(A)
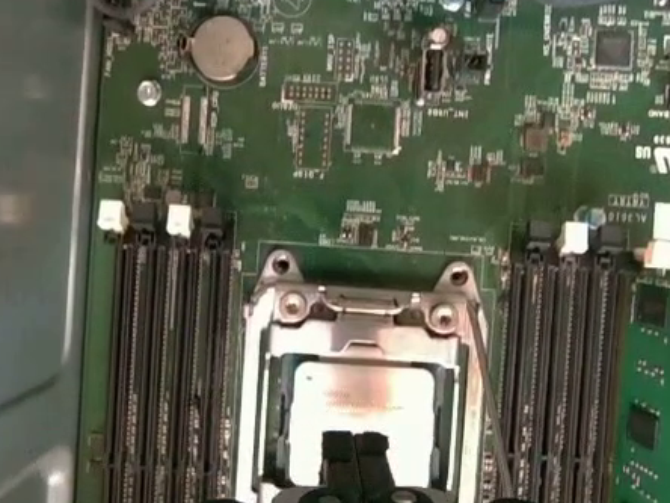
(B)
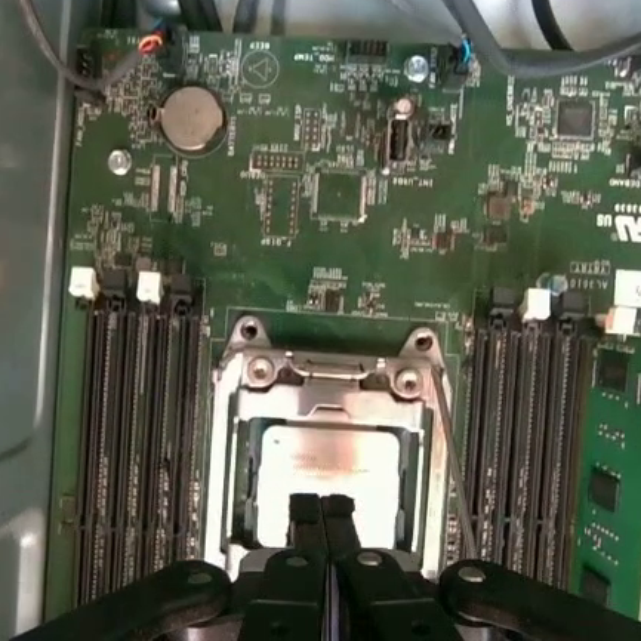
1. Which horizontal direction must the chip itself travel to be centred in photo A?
left
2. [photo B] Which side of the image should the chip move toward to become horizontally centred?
left
